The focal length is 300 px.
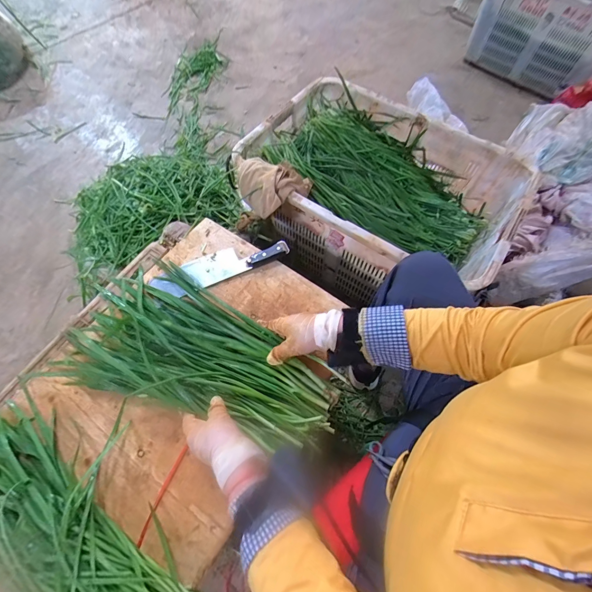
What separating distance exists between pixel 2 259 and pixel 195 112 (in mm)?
952

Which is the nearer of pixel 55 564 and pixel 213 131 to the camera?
pixel 55 564

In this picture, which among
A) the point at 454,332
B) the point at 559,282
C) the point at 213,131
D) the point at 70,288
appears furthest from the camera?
the point at 213,131

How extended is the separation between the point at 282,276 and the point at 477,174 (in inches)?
28.48

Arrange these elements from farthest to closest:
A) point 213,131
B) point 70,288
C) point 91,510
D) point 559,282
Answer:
point 213,131 → point 70,288 → point 559,282 → point 91,510

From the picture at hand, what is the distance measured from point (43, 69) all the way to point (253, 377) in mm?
2008

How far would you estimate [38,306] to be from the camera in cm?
95.5

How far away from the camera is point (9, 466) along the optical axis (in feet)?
1.426

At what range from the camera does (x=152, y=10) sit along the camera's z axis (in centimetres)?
170.5

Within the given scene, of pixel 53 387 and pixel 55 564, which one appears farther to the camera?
pixel 53 387

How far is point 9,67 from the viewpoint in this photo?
4.614 feet

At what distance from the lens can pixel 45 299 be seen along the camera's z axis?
964 millimetres

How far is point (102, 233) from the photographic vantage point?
0.777 m

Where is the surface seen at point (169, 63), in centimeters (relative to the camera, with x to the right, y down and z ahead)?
(-63.3, -116.6, 151.7)

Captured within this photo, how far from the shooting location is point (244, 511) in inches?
12.68

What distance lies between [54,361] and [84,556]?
0.978 feet

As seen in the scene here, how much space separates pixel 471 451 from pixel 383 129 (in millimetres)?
950

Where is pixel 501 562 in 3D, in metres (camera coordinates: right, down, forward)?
(0.116, 0.150, 0.168)

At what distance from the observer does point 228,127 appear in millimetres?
1348

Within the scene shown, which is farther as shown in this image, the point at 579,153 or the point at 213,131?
the point at 213,131

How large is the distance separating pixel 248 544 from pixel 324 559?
0.252 feet

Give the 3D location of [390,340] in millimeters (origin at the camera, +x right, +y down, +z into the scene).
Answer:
(126, 58, 397)

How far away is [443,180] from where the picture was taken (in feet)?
3.149
